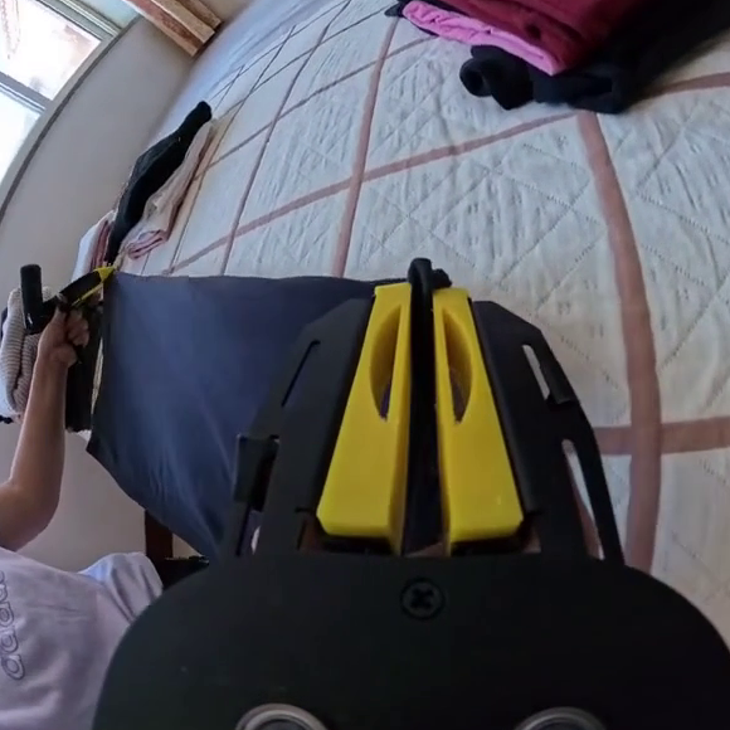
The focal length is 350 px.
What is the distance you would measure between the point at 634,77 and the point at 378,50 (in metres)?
0.36

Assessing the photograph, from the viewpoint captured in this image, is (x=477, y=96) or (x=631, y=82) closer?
(x=631, y=82)

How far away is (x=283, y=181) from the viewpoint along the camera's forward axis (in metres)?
0.38

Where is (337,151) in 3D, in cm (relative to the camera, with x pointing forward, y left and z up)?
(32.8, 3.5, 21.9)

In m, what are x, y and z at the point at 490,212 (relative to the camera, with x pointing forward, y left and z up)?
(0.201, -0.078, 0.097)

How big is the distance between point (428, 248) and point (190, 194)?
589 millimetres

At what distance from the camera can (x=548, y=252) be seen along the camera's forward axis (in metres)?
0.17

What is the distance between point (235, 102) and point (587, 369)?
87.4 cm

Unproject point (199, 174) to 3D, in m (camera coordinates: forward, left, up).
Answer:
(0.604, 0.343, 0.363)

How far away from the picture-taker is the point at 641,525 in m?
0.11

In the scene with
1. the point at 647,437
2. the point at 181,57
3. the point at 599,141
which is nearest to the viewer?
the point at 647,437

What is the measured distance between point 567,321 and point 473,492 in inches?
5.12

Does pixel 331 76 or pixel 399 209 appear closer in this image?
pixel 399 209

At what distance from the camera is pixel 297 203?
1.129ft

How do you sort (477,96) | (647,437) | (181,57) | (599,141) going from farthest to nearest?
(181,57)
(477,96)
(599,141)
(647,437)

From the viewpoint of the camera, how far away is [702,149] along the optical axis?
11.2 centimetres

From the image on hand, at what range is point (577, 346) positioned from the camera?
0.15 meters

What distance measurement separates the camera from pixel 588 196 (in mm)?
159

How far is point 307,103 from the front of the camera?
412 mm

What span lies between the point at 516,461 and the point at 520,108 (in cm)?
26.6

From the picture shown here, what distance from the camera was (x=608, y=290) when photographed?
0.14 m

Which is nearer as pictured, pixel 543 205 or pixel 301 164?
pixel 543 205

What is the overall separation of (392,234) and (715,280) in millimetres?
211
